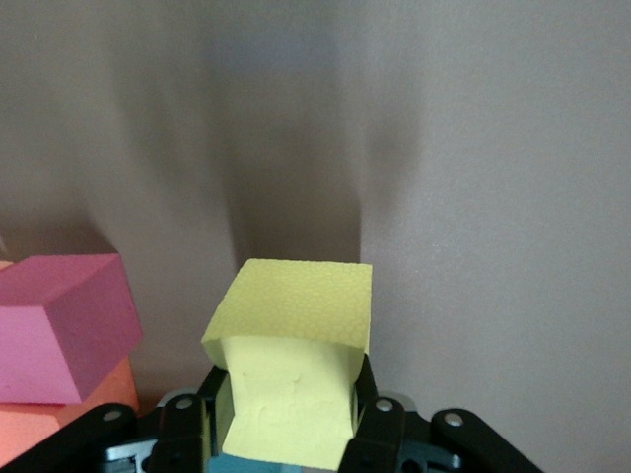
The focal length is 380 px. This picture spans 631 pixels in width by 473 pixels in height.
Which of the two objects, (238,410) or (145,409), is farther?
(145,409)

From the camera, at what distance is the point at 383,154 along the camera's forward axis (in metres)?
0.186

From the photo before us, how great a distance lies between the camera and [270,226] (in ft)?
0.680

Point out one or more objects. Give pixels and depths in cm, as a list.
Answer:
- yellow foam cube (293,370): 13.2 cm

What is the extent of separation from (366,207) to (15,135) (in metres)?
0.192

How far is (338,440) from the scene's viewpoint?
14.2cm

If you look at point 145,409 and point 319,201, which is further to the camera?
point 145,409

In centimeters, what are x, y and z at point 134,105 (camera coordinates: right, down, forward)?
(-9.2, -6.8, 19.1)

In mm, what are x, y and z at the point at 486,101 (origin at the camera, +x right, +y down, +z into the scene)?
(76, -63, 172)

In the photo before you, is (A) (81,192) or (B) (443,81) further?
(A) (81,192)

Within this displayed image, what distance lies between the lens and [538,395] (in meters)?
0.230

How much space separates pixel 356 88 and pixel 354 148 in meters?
0.027

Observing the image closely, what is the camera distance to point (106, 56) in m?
0.183

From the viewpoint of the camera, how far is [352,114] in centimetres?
18.1

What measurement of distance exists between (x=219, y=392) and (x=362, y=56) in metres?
0.150

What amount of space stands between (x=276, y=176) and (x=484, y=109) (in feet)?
0.340

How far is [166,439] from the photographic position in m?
0.093

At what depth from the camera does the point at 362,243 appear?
0.205 meters
